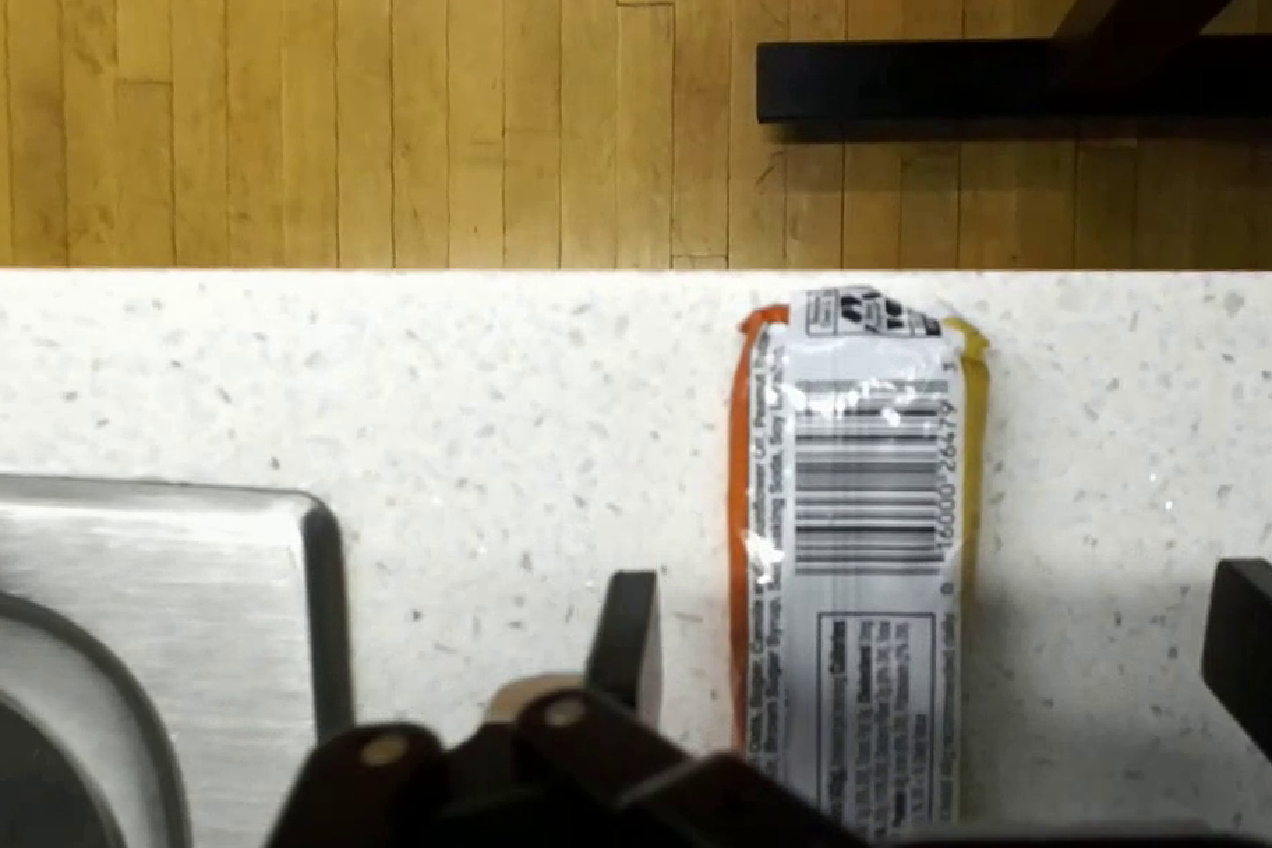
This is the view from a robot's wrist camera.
Question: For my lab report, what is the width of the barcode near (x=873, y=444)? A rough figure will do.
Answer: That'd be about 25 mm.

Question: In three-dimensional space, how far apart are the barcode near (x=873, y=444) and the packet near (x=861, y=381)? A rough figure will do.
Answer: My estimate is 10 mm.

